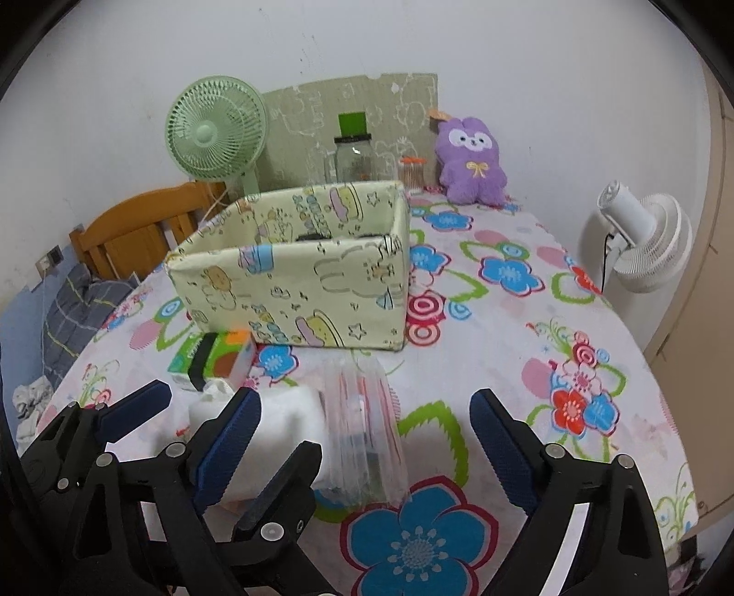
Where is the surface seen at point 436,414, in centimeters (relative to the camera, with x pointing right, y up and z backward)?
(4.8, -6.7, -17.7)

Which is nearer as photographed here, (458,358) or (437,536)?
(437,536)

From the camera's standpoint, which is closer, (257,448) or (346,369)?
(257,448)

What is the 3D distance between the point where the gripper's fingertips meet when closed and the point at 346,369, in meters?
0.08

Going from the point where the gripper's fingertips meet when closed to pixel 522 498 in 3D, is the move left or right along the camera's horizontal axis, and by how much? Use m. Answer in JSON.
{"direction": "right", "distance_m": 0.046}

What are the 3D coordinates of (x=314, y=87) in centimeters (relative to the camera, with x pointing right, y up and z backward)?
(-11.5, 51.6, -48.4)

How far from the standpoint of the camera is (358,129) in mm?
442

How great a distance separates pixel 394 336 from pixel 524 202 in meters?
0.63

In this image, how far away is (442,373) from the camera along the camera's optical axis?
0.20 meters

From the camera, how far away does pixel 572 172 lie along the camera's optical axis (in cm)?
51.7

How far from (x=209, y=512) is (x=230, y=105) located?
54.1 cm

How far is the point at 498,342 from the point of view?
8.65 inches

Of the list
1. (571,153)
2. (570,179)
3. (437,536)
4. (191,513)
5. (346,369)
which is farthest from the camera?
(570,179)

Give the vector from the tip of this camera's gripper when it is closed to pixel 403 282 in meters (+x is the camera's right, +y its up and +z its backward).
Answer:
(0.025, 0.057, -0.057)

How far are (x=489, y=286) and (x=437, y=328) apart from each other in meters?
0.09

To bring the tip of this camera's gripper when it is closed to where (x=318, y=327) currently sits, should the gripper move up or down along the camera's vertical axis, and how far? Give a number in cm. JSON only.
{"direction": "up", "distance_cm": 2.6}

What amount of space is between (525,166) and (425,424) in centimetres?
67.1

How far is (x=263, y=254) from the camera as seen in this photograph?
0.576ft

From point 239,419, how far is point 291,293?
0.12 meters

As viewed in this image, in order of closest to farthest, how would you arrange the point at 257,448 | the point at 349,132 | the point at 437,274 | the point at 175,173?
the point at 257,448
the point at 437,274
the point at 349,132
the point at 175,173

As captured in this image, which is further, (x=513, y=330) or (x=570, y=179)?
(x=570, y=179)

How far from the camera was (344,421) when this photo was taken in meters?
0.16

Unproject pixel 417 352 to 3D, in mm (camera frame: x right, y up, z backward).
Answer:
(42, -31, -223)

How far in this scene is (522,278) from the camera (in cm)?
28.6

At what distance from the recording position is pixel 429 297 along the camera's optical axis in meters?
0.28

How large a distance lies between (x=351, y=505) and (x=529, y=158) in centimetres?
74.8

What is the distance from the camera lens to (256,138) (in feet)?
1.33
